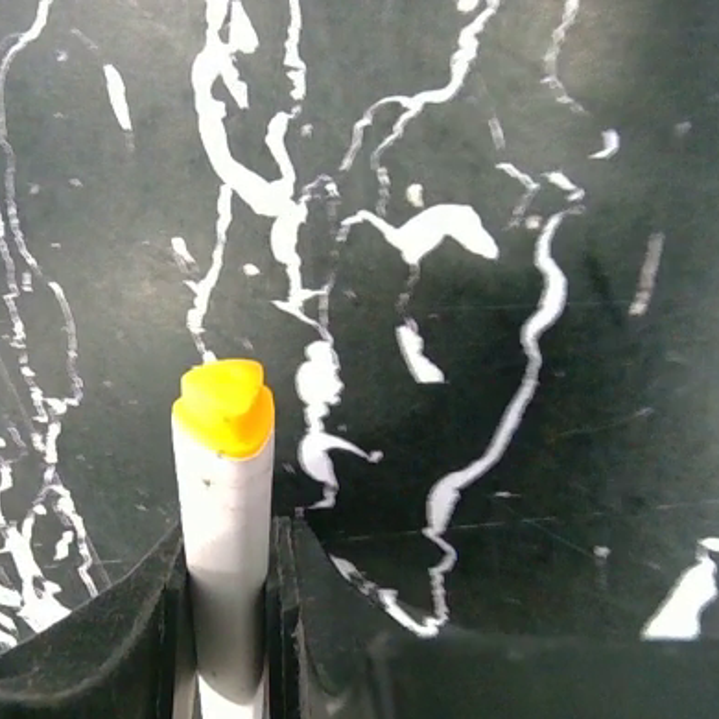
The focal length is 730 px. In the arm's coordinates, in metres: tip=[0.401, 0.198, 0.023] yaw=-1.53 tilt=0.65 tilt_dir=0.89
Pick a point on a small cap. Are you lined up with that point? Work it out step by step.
Small cap: pixel (223, 406)
Spot straight below the gripper: (252, 515)
Gap right in the picture ≈ 0.020 m, ignoring height (the point only appears left of the landing spot because of the viewpoint)
Gap up in the picture ≈ 0.046 m
Picture right, in the arm's axes = (cos(yaw), sin(yaw)) = (cos(-1.53), sin(-1.53)) = (0.041, -0.999)
Picture up, in the arm's axes = (-sin(yaw), cos(yaw)) = (0.999, 0.041)
Move = gap right · picture right + gap up · picture up = 0.020 · (0.041, -0.999) + 0.046 · (0.999, 0.041) = (0.047, -0.018) m
New position = tip + move = (0.401, 0.198) + (0.047, -0.018) = (0.448, 0.180) m
Length of the move = √(0.047² + (-0.018)²) = 0.050 m
Lined up (within 0.02 m)? 0.050 ≥ 0.02, so no
